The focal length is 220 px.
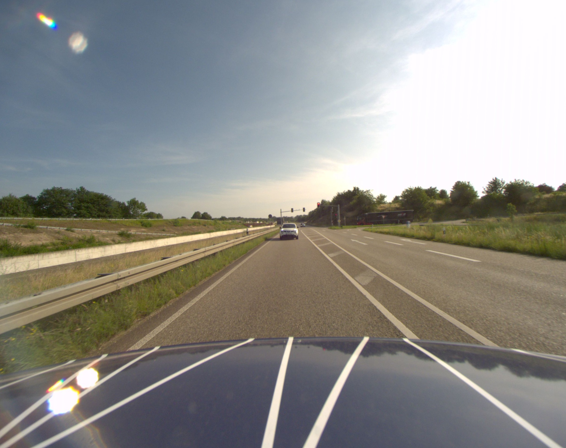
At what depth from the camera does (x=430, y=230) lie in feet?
69.0

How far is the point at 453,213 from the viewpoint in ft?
230

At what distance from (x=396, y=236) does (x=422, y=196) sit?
60566 millimetres

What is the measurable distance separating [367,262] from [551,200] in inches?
3912

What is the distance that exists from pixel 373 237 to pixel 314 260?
13.8 meters

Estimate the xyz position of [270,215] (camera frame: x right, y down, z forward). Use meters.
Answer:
(-1.95, -1.43, 35.88)

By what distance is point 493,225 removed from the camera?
19.9 metres

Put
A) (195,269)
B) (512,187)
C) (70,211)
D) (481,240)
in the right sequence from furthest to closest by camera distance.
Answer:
(70,211), (512,187), (481,240), (195,269)

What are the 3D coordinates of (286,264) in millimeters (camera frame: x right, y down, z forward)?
(170, 1625, 8901)

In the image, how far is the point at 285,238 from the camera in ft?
68.3

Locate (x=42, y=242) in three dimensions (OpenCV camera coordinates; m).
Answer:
(-42.94, 3.24, 41.82)

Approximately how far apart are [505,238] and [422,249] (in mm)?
4440

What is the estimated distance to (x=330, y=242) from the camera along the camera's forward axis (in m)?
17.4

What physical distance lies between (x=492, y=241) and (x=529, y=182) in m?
87.6

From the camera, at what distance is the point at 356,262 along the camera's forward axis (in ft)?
28.5

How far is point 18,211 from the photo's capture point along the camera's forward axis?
69032 millimetres

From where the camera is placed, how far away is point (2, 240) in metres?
37.3

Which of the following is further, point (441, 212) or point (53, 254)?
point (441, 212)

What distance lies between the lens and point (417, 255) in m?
9.82

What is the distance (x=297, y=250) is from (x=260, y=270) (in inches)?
205

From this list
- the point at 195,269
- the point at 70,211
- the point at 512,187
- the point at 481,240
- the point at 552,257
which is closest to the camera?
the point at 195,269

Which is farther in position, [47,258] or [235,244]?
[47,258]
